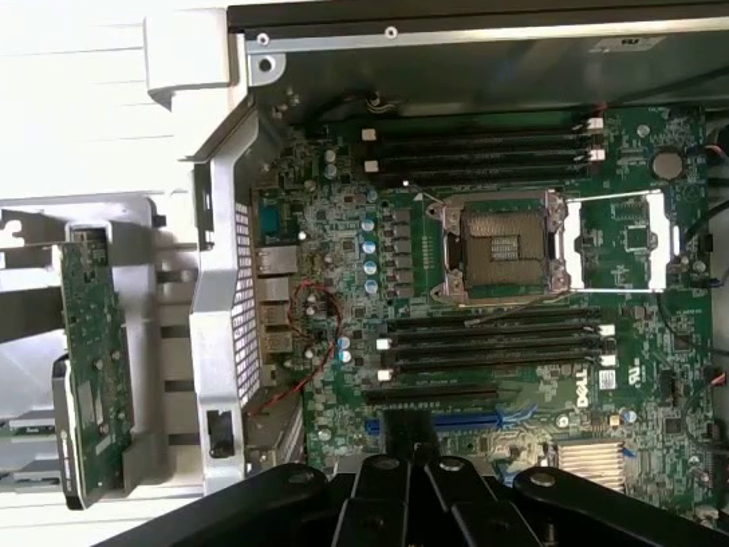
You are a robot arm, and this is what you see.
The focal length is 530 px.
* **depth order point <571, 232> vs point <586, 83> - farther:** point <571, 232>
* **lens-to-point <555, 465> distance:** 36.2 cm
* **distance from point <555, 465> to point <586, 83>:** 25.1 cm
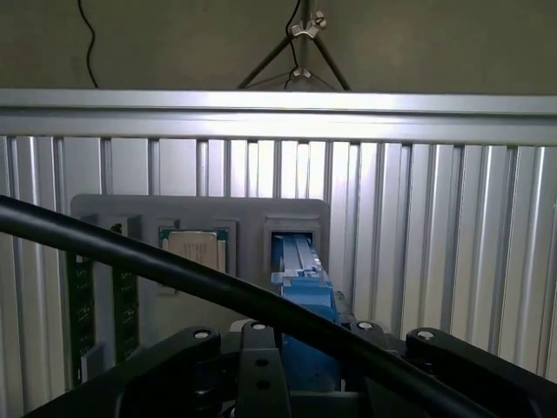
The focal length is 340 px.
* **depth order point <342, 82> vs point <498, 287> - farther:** point <342, 82>
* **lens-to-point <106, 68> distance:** 111.6 cm
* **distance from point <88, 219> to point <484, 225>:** 31.1 cm
